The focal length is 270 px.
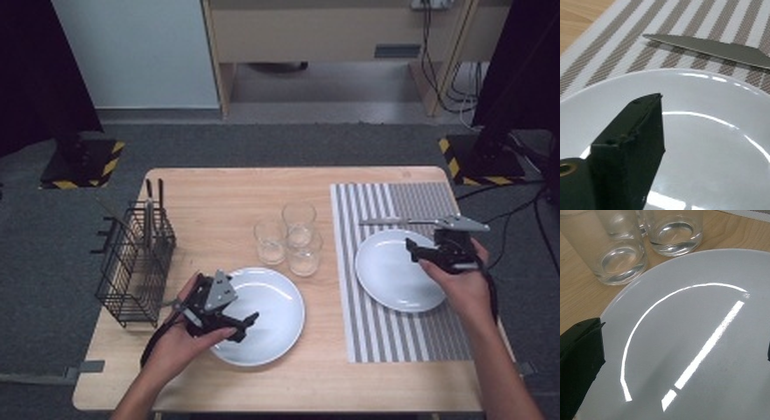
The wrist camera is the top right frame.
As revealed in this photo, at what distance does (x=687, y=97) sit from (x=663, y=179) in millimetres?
55

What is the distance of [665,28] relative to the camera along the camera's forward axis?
247mm

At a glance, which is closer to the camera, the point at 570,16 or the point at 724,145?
the point at 724,145

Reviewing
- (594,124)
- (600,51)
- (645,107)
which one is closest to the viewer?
(645,107)

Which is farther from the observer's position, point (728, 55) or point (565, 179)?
point (728, 55)

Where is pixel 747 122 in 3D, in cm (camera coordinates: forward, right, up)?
(16.7, 5.2, -1.1)

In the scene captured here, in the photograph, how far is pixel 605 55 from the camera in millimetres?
237

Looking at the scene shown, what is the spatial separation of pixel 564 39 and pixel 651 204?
16.9cm

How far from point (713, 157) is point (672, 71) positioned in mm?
65

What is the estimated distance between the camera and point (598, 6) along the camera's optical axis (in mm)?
278

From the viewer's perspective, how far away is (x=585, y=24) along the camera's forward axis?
0.868 feet

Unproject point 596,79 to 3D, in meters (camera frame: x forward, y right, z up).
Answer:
(0.222, -0.050, 0.019)

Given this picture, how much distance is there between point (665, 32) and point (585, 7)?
0.089 m

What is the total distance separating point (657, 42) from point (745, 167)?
0.437ft

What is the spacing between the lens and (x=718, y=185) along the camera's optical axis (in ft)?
0.507

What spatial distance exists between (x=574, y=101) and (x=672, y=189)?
0.085 metres

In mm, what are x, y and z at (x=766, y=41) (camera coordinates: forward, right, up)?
(221, 88, 55)

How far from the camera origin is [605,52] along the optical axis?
0.238 meters

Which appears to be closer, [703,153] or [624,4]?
[703,153]

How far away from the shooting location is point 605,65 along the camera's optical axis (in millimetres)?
230

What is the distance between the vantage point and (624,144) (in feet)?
0.227

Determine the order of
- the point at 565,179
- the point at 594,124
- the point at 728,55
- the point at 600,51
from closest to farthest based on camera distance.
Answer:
the point at 565,179 → the point at 594,124 → the point at 728,55 → the point at 600,51

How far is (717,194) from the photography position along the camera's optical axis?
0.152 meters
